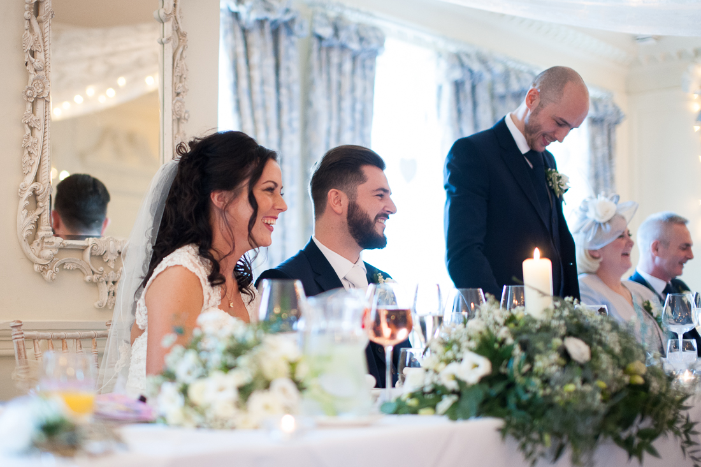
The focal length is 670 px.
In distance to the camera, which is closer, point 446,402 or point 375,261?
point 446,402

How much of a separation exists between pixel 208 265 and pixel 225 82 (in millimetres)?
2589

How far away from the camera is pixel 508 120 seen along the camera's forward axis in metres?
2.96

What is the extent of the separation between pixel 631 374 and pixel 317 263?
1.51m

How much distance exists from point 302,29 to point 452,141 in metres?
1.80

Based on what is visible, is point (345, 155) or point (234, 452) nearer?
point (234, 452)

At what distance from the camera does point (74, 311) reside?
122 inches

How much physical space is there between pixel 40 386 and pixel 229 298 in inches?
53.3

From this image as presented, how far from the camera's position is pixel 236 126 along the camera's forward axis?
4.33 m

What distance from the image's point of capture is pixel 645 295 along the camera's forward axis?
4.13 metres

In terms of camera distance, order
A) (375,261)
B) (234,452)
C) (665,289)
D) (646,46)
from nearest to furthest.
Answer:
1. (234,452)
2. (665,289)
3. (375,261)
4. (646,46)

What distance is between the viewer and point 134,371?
203 cm

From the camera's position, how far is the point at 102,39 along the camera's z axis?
3312 millimetres

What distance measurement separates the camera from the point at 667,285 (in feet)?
15.0

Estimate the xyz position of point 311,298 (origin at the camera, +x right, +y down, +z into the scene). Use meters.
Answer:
(-0.06, 0.10, 1.02)

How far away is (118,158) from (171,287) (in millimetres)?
1611

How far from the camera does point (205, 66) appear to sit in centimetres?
362

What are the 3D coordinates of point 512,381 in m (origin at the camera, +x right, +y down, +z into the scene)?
(0.27, 0.24, 1.10)

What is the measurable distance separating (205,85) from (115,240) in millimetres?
1002

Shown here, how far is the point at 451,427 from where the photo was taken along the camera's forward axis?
0.99m

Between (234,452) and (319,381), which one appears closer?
(234,452)

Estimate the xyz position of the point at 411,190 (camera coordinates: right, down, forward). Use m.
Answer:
(0.52, -0.37, 5.68)

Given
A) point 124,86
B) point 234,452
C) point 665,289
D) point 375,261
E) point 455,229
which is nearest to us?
point 234,452
